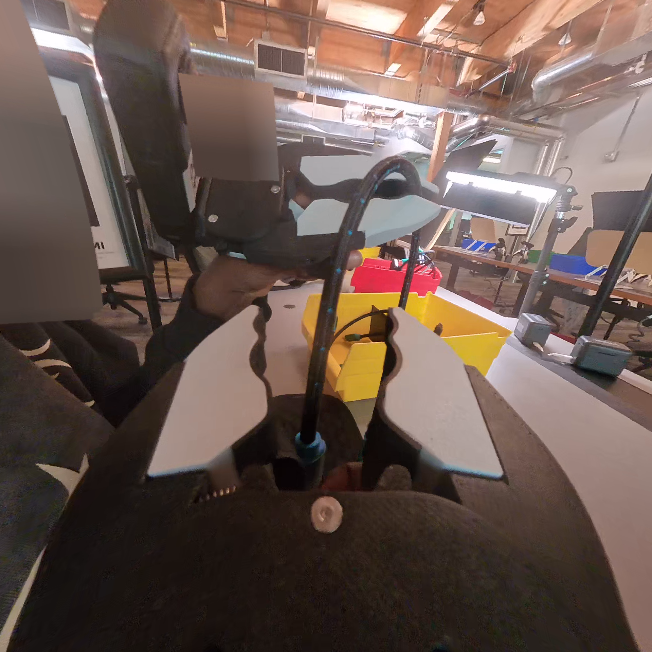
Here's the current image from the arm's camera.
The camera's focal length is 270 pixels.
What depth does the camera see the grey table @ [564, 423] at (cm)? approximately 40.0 cm
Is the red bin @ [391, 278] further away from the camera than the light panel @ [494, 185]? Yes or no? yes
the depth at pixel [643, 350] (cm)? approximately 235.7 cm
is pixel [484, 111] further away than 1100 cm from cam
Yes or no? no
